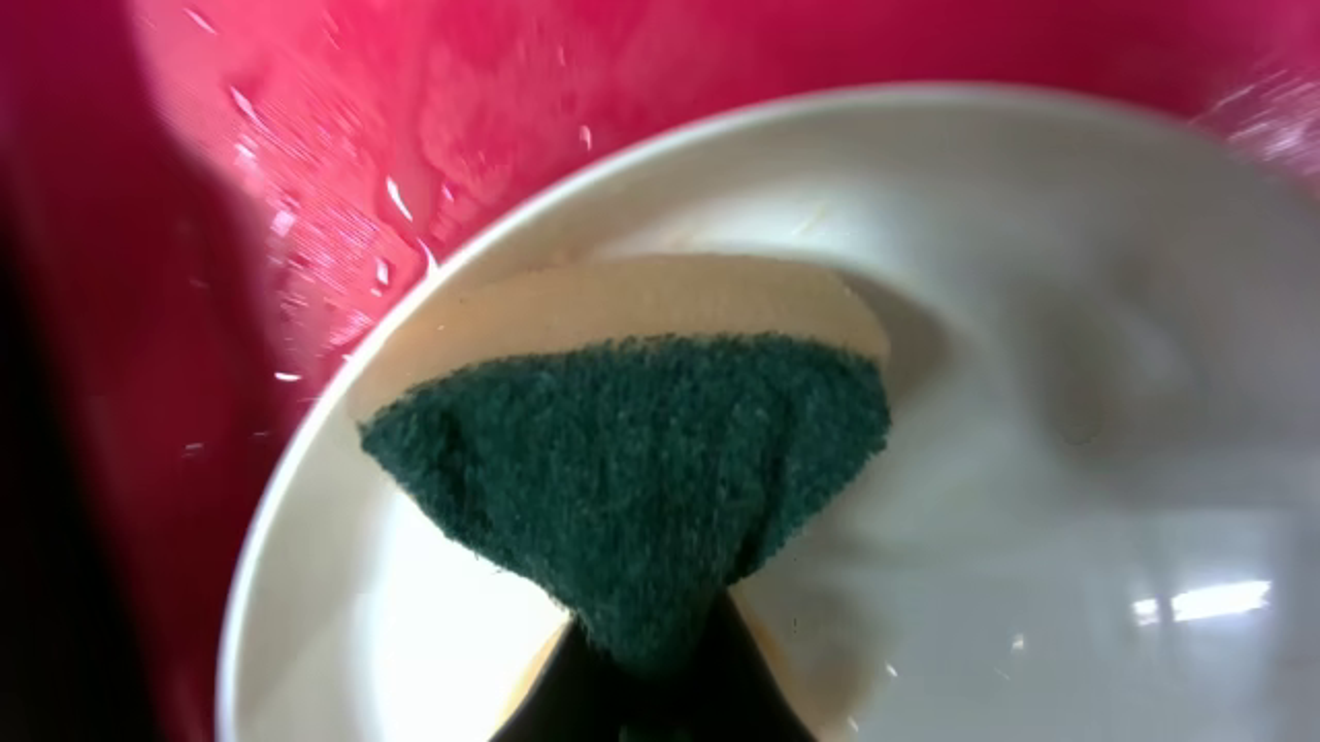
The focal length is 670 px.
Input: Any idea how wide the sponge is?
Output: approx. 47 millimeters
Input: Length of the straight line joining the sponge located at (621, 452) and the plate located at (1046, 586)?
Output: approx. 78 millimeters
